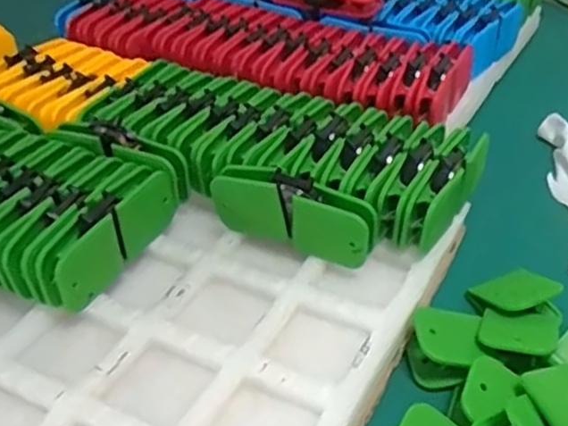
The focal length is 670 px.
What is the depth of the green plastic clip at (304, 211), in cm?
46.1
